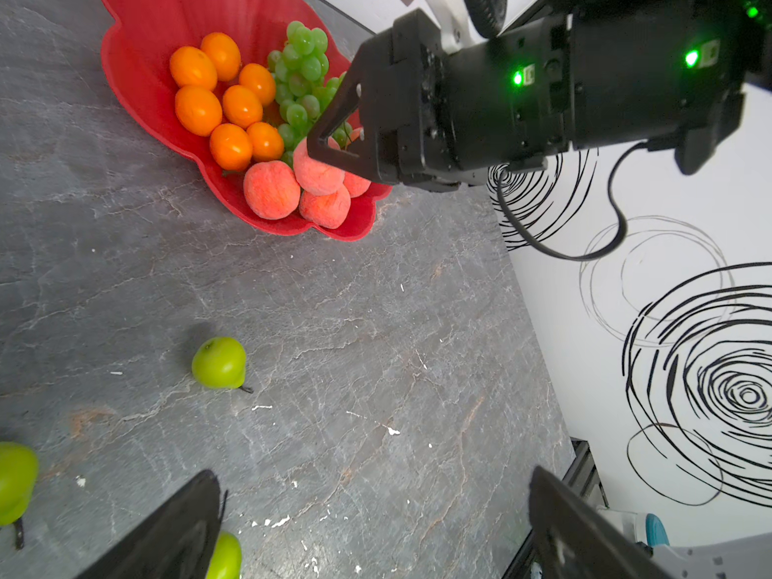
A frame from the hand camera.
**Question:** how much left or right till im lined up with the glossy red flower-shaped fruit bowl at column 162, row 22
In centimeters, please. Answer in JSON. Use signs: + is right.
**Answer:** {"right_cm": -15.5}

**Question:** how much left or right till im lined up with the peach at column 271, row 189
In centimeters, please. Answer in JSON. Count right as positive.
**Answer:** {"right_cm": -7.3}

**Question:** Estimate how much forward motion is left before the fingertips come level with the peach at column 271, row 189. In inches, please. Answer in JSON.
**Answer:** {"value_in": 7.4}

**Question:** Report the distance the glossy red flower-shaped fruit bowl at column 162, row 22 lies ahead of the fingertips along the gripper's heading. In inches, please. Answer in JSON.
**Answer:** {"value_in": 9.7}

